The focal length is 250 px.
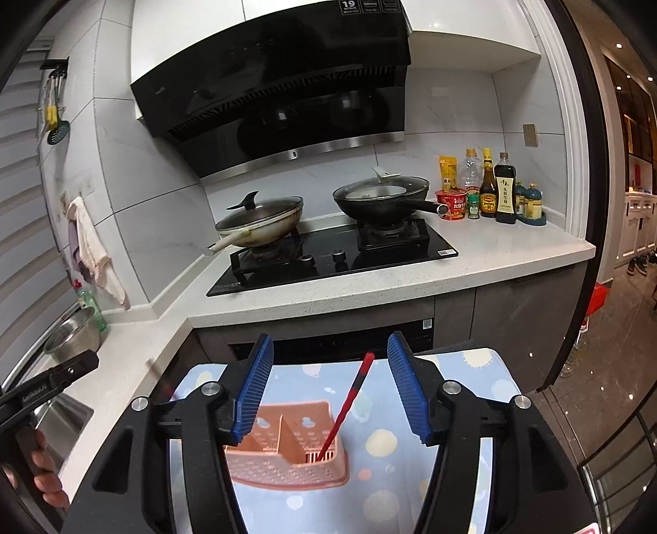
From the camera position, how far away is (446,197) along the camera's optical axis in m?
0.876

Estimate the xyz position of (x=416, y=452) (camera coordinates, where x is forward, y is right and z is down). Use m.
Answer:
(0.283, 0.124, 0.251)

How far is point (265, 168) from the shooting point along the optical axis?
3.318ft

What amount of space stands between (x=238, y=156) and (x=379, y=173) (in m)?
0.575

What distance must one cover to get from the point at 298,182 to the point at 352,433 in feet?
3.171

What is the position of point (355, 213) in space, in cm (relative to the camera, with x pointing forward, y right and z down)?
(77.7, 7.9, -19.4)

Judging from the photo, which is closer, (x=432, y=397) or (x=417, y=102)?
(x=432, y=397)

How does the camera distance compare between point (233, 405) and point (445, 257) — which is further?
point (445, 257)

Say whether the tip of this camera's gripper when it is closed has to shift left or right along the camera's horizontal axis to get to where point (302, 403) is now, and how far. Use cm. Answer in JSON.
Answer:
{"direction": "left", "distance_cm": 3.2}

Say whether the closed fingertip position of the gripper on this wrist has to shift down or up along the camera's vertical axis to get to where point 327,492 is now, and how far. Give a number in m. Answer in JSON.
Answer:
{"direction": "down", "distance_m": 0.257}

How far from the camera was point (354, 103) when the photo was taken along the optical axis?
0.749 metres

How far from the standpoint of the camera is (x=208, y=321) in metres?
0.642

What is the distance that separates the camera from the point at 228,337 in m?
0.679

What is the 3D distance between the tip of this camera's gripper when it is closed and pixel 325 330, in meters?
0.528

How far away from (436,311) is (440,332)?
8.1 centimetres

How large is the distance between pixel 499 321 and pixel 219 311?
31.57 inches

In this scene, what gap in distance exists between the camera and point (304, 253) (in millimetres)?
878

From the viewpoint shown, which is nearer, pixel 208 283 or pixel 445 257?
pixel 445 257

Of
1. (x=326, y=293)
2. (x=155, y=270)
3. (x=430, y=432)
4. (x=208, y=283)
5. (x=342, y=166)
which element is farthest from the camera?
(x=342, y=166)

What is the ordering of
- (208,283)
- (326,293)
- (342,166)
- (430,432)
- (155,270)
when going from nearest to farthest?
(430,432), (326,293), (155,270), (208,283), (342,166)

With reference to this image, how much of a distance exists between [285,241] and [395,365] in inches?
32.27

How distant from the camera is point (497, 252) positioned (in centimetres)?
60.8

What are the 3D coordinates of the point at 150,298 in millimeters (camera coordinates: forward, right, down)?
(651, -564, 70)

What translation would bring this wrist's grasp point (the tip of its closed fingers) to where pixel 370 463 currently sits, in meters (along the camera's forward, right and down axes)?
(0.155, 0.057, 0.228)

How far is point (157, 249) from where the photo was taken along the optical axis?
71.4 cm

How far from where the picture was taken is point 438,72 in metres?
0.764

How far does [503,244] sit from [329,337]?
23.33 inches
